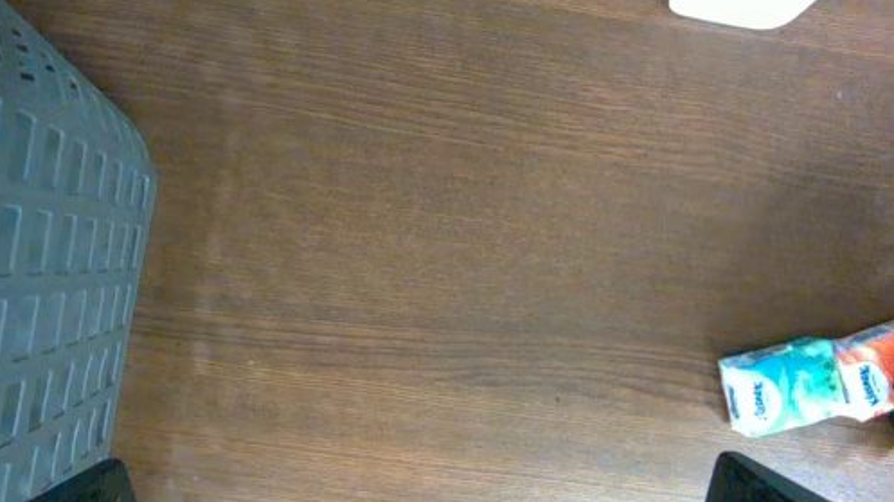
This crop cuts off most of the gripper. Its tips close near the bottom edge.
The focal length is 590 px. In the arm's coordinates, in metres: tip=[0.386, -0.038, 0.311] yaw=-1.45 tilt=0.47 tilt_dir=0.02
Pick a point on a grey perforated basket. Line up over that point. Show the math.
Grey perforated basket: at (2, 233)
Going straight down, the gripper lands at: (402, 334)
Offset right in the picture ≈ -0.155 m
Offset up in the picture ≈ 0.051 m
Picture right, in the arm's axes = (cos(yaw), sin(yaw)) = (cos(-1.45), sin(-1.45)) = (0.121, -0.993)
Picture up, in the arm's axes = (-sin(yaw), cos(yaw)) = (0.993, 0.121)
Move = offset right × picture right + offset up × picture up = -0.155 × (0.121, -0.993) + 0.051 × (0.993, 0.121) = (0.032, 0.160) m
Goal = tip + move = (0.386, -0.038) + (0.032, 0.160) = (0.418, 0.122) m
Distance to move = √(0.032² + 0.160²) = 0.163 m
Lined up already (within 0.02 m)? 0.163 ≥ 0.02, so no
